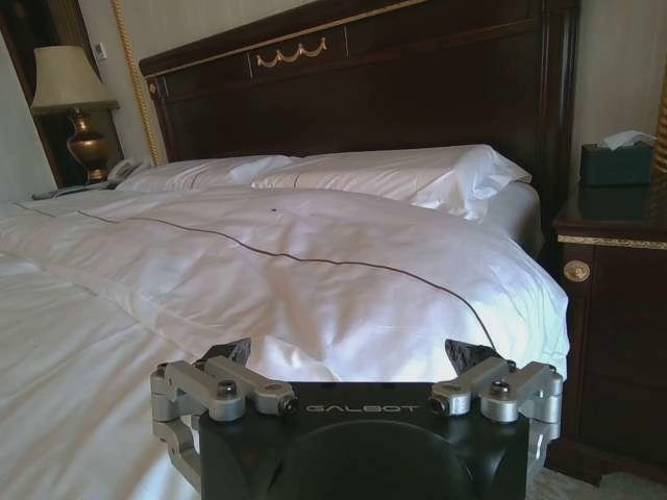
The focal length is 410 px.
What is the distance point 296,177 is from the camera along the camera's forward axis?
118.6 cm

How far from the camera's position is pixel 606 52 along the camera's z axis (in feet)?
3.423

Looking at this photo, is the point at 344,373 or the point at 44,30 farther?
the point at 44,30

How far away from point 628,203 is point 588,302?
0.214 metres

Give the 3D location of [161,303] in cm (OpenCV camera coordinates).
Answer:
(-22.6, 6.7, 54.8)

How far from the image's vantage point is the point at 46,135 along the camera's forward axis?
3182 mm

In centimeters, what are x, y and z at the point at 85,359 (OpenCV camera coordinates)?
(-28.5, 12.5, 47.6)

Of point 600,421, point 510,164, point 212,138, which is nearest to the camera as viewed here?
point 600,421

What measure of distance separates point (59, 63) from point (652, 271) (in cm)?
263.3

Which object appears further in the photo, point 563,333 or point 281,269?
point 563,333

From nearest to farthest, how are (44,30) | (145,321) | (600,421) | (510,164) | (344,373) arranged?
(344,373) → (145,321) → (600,421) → (510,164) → (44,30)

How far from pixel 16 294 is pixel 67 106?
1887 mm

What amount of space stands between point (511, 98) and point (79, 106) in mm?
2188

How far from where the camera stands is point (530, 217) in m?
1.016

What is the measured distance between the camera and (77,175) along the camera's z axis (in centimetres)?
335.1

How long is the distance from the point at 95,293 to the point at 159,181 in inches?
44.56

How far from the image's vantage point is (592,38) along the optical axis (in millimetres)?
1048

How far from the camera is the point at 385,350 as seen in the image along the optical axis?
374mm

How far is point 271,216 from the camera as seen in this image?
741 millimetres

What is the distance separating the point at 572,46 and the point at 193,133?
166.8 cm

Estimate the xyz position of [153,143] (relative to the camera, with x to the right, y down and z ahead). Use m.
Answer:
(-1.011, -0.640, 2.344)

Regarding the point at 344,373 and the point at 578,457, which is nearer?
the point at 344,373

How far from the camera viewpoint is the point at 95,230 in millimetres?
901
